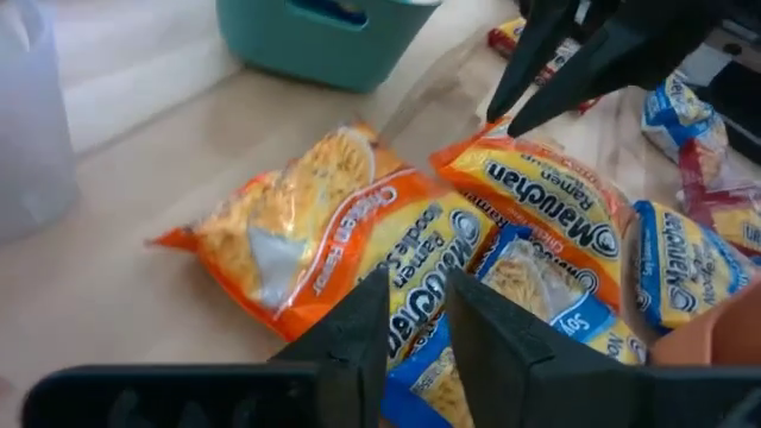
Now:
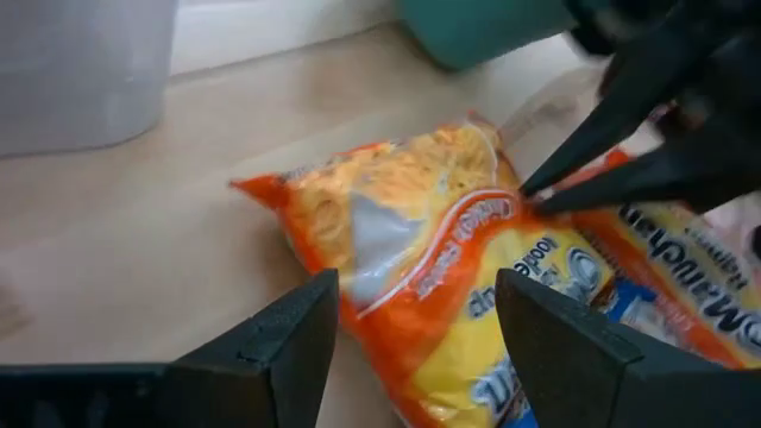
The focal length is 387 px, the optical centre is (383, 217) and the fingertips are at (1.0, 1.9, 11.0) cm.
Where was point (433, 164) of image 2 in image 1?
[314, 180]
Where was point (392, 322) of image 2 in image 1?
[299, 316]
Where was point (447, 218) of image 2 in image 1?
[330, 225]
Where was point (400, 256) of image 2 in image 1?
[294, 266]
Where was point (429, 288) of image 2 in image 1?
[323, 283]
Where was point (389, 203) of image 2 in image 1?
[277, 231]
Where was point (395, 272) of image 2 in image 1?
[293, 278]
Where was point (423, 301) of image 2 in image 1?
[320, 294]
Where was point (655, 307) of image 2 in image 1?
[532, 240]
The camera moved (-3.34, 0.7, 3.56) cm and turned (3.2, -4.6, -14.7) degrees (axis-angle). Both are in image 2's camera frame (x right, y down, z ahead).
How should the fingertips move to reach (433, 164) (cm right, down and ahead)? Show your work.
Match in image 1: (314, 180)
Lens distortion: small
With the camera's turn undone = (314, 180) rotated by (-3.2, 4.6, 14.7) degrees = (354, 190)
Parallax in x = 354 − 433 = -79 px
Pixels from centre = 354 − 383 = -29 px
Depth = (focal length × move right − pixels from centre × move ahead) ÷ parallax = (387 × (-3.34) − (-29) × 3.56) ÷ (-79) = (-1292.58 − (-103.24)) ÷ (-79) = -1189.34 ÷ (-79) = 15.1 cm
Right of the camera = (x − centre x) × depth ÷ focal length = (433 − 383) × 15.1 ÷ 387 = 2.0 cm
Down from the camera = (y − centre y) × depth ÷ focal length = (164 − 217) × 15.1 ÷ 387 = -2.1 cm
Offset = (right, down, depth) − fingertips = (2.0, -2.1, 15.1) − (1.0, 1.9, 11.0) = (1.0, -4.0, 4.1) cm
Between the fingers? no
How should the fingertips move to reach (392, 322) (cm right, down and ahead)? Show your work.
Match in image 1: (299, 316)
Lens distortion: small
With the camera's turn undone = (299, 316) rotated by (-3.2, 4.6, 14.7) degrees = (305, 317)
Parallax in x = 305 − 392 = -87 px
Pixels from centre = 305 − 383 = -78 px
Depth = (focal length × move right − pixels from centre × move ahead) ÷ parallax = (387 × (-3.34) − (-78) × 3.56) ÷ (-87) = (-1292.58 − (-277.68)) ÷ (-87) = -1014.9 ÷ (-87) = 11.7 cm
Right of the camera = (x − centre x) × depth ÷ focal length = (392 − 383) × 11.7 ÷ 387 = 0.3 cm
Down from the camera = (y − centre y) × depth ÷ focal length = (322 − 217) × 11.7 ÷ 387 = 3.2 cm
Offset = (right, down, depth) − fingertips = (0.3, 3.2, 11.7) − (1.0, 1.9, 11.0) = (-0.7, 1.3, 0.7) cm
Between the fingers? maybe
